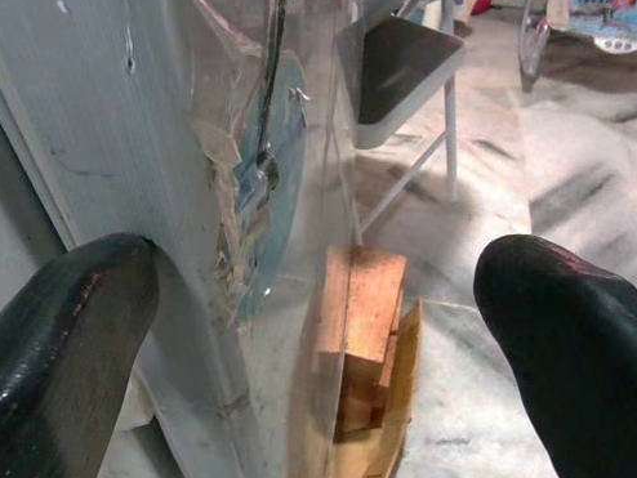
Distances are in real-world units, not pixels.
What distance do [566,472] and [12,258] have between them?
106 millimetres

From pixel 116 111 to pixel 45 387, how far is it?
0.134ft

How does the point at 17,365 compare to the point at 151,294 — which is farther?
the point at 151,294

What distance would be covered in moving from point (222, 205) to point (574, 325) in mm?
61

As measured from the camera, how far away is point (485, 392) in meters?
0.90

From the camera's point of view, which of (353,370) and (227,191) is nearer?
(227,191)

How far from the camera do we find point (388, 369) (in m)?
0.76

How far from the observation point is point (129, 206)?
90mm

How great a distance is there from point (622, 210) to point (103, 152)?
133.8 cm

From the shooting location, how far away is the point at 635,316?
0.228 ft

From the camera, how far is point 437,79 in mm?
906

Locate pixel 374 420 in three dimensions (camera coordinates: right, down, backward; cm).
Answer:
(8.7, 28.6, -83.3)

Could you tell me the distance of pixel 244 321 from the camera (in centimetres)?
12.4

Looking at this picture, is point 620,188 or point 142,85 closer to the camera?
point 142,85

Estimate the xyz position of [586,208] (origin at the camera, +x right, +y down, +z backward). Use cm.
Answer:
(60.3, -7.0, -121.6)

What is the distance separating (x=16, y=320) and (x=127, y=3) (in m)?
0.04

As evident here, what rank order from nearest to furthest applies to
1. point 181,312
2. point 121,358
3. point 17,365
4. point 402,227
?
point 17,365, point 121,358, point 181,312, point 402,227

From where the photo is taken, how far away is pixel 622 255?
1.12 m

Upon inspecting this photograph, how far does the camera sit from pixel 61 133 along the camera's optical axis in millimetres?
83

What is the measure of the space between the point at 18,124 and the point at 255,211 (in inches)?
2.11

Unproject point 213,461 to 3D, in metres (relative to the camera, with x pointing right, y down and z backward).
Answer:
(-0.033, 0.069, -0.162)

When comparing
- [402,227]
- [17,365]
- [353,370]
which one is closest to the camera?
[17,365]

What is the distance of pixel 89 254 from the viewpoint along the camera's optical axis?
0.264 feet
